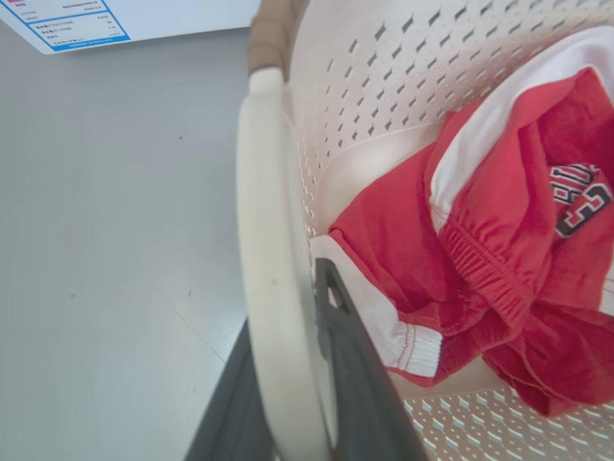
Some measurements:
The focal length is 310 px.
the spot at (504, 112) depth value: 0.146 metres
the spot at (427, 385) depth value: 0.158 metres
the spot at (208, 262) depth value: 0.222 metres
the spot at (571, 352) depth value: 0.165 metres
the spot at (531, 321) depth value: 0.167 metres
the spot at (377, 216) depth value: 0.189 metres
